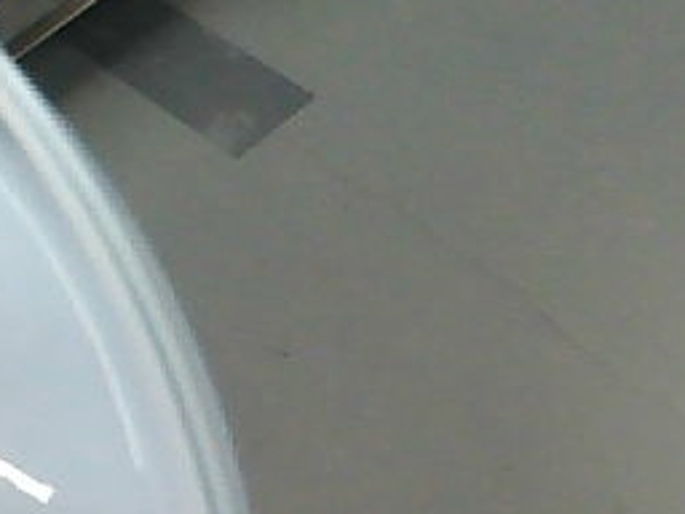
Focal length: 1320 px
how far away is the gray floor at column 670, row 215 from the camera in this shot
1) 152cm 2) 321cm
1
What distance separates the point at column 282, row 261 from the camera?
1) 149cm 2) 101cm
1
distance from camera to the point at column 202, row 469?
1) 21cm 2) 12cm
2
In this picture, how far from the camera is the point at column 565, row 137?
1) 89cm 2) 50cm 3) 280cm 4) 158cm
4
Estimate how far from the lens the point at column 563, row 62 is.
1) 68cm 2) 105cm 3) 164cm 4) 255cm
3
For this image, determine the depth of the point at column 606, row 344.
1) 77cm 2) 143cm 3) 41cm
2
